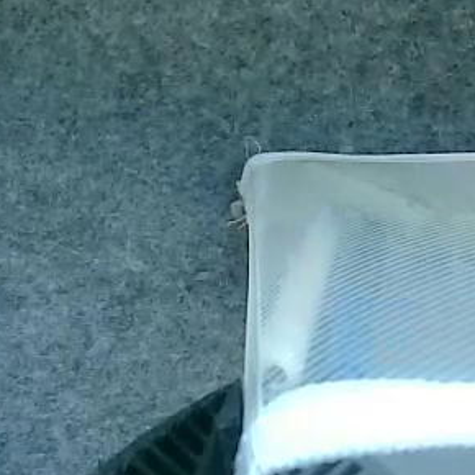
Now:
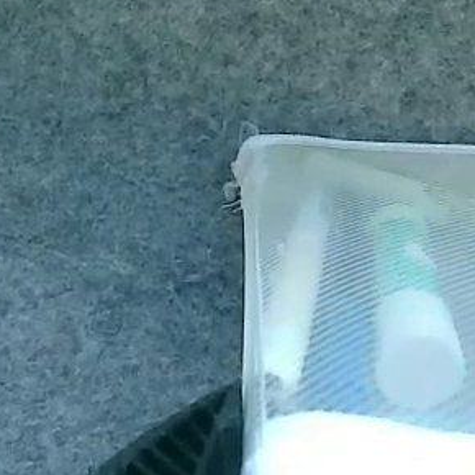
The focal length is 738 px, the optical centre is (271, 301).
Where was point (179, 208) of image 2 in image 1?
[190, 208]
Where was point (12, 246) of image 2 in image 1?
[26, 242]
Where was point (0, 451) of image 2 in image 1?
[12, 443]
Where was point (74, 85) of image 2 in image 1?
[89, 86]
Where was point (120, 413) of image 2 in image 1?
[130, 407]
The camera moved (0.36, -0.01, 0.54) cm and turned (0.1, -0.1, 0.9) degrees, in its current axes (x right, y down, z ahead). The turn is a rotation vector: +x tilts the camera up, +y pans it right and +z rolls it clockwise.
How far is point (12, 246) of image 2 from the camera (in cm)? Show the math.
Match in image 1: (26, 242)
Lens distortion: small
Without the rotation = (26, 242) rotated by (-0.1, 0.1, -0.9) degrees = (27, 247)
Disparity in x = 27 - 12 = 15 px
Pixels from centre = 27 - 271 = -244 px
Depth = (focal length * move right - pixels from centre * move ahead) / disparity = (738 * 0.36 - (-244) * 0.54) / 15 = (265.68 - (-131.76)) / 15 = 397.44 / 15 = 26.5 cm
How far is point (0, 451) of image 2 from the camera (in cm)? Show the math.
Match in image 1: (12, 443)
Lens distortion: small
Without the rotation = (12, 443) rotated by (-0.1, 0.1, -0.9) degrees = (16, 448)
Disparity in x = 16 - 0 = 16 px
Pixels from centre = 16 - 271 = -255 px
Depth = (focal length * move right - pixels from centre * move ahead) / disparity = (738 * 0.36 - (-255) * 0.54) / 16 = (265.68 - (-137.7)) / 16 = 403.38 / 16 = 25.2 cm
